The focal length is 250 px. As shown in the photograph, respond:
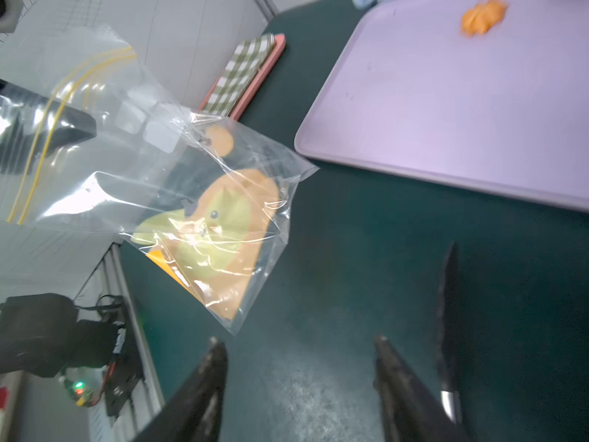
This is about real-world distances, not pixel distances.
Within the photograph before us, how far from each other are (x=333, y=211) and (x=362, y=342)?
0.134 meters

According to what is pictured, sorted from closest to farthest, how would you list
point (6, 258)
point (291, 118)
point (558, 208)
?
point (558, 208) → point (291, 118) → point (6, 258)

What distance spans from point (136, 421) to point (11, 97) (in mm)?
359

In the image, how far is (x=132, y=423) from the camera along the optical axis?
333 millimetres

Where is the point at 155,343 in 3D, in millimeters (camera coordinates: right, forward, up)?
(-207, 377, -170)

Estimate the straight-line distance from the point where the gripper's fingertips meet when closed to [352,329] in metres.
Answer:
0.145

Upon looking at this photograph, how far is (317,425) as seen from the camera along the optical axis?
0.210 m

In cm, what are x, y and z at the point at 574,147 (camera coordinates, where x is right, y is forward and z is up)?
(21.7, 18.7, 5.3)

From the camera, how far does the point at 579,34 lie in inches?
8.64

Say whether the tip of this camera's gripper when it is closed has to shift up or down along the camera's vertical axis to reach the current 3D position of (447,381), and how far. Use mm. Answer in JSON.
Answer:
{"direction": "down", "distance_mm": 56}

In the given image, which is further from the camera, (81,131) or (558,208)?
(81,131)

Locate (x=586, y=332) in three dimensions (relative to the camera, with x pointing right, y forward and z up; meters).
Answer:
(0.177, 0.148, -0.063)

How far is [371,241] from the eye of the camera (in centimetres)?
25.1

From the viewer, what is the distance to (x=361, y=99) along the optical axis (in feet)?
1.139

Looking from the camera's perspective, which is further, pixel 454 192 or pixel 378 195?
pixel 378 195

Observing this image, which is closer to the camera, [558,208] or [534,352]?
[534,352]

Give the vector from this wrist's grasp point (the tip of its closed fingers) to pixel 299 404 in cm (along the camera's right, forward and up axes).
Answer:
(0.3, 12.8, -10.3)

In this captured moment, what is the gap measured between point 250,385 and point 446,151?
11.73 inches

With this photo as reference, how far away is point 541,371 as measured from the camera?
5.97 inches

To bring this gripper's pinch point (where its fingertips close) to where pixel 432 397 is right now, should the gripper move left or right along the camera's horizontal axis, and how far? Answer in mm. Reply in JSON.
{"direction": "right", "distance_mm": 36}

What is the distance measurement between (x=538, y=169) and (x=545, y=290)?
90 millimetres

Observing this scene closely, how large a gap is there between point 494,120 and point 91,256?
83.7 cm

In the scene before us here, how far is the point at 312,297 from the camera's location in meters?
0.261

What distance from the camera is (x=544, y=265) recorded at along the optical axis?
0.559ft

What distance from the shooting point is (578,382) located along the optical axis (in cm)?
14.2

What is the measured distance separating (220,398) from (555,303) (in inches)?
8.25

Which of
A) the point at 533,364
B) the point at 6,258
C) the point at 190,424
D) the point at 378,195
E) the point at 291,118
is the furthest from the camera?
the point at 6,258
